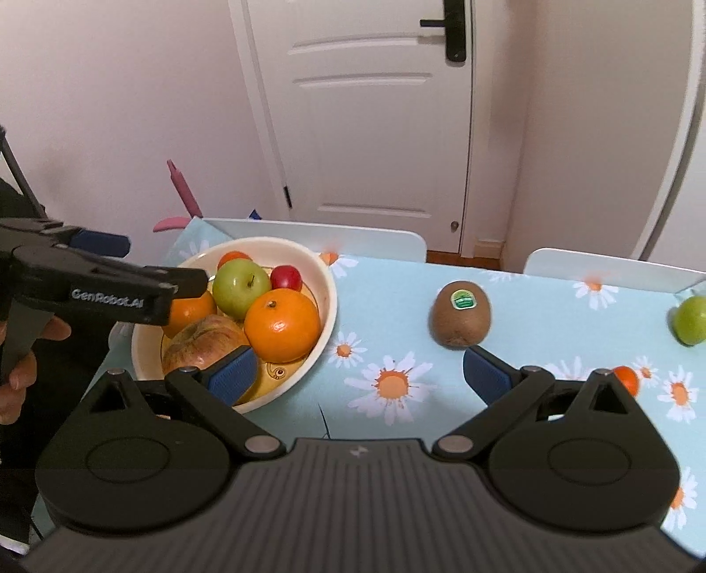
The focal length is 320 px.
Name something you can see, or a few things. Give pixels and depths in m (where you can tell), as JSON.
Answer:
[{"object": "little tangerine", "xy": [627, 379]}, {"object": "russet apple", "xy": [205, 342], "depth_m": 0.199}, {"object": "kiwi", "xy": [461, 313], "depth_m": 0.248}, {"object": "small green fruit", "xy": [691, 320]}, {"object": "daisy tablecloth", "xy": [397, 309], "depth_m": 0.302}]

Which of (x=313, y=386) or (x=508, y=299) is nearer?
(x=313, y=386)

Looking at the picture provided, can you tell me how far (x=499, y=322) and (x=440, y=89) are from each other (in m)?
0.956

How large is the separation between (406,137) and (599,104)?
0.788m

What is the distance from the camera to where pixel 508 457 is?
4.9cm

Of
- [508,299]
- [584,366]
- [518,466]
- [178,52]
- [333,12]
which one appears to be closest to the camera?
[518,466]

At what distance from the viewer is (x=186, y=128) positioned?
854 mm

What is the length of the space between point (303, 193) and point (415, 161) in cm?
52.2

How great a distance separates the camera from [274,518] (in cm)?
3.8

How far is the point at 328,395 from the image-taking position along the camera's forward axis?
0.811ft

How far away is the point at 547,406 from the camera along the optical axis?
7.7cm

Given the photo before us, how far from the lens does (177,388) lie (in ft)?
0.243

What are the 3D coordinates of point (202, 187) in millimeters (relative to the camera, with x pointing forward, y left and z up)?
(986, 514, 278)

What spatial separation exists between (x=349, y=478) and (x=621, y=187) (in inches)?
20.59

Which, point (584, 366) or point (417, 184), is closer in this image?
point (584, 366)

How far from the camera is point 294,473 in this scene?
48 millimetres

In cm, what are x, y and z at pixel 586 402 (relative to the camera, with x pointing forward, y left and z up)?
(6.3, -5.8, -3.3)

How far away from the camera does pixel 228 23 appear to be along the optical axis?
2.871 feet
